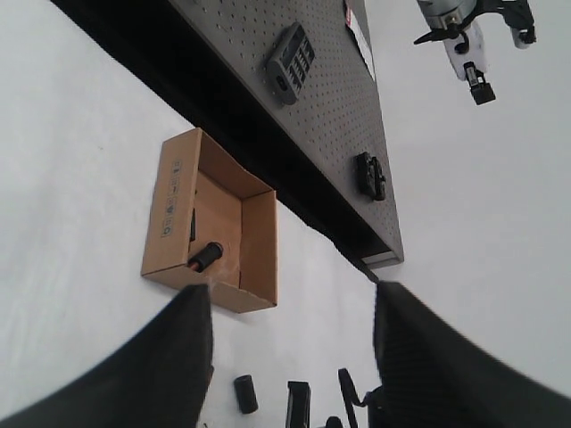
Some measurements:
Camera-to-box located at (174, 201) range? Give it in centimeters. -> 40.8 centimetres.
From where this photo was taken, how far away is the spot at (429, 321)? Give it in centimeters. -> 9.2 centimetres.
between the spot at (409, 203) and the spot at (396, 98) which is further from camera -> The spot at (396, 98).
